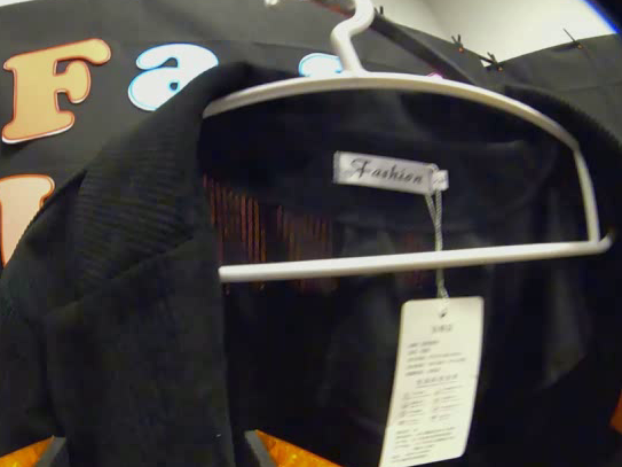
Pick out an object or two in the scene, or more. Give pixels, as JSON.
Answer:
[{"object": "black knit garment", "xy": [134, 339]}, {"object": "paper tag", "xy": [432, 384]}]

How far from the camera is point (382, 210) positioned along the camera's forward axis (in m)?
0.177

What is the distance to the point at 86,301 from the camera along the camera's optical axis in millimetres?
109

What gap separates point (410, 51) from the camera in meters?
1.199

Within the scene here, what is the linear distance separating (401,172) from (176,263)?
0.409 feet

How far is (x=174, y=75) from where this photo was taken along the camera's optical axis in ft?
2.784

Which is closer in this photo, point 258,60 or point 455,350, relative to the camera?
point 455,350

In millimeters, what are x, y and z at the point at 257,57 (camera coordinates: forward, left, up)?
(944, 99, 567)

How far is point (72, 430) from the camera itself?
0.099m

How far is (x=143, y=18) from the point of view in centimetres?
85.5

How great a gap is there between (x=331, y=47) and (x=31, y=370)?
3.992 feet

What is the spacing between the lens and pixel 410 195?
7.18 inches

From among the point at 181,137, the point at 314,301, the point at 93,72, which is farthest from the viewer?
the point at 93,72

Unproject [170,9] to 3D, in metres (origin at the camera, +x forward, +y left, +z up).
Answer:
(0.891, 0.327, 0.803)

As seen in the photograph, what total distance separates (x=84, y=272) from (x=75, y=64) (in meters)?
0.975

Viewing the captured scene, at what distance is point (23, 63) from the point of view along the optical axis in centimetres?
68.3

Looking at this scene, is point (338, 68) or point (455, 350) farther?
point (338, 68)

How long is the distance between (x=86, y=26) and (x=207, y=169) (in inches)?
41.76
